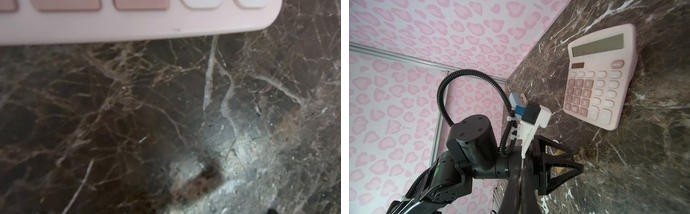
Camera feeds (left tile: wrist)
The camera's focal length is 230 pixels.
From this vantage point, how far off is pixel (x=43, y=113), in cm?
That's 9.1 centimeters.
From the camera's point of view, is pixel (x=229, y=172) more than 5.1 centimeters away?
Yes
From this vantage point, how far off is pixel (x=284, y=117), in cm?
Maybe 11.5 centimeters.
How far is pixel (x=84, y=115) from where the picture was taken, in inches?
It's 3.7 inches away.
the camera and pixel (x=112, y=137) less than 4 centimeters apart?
No
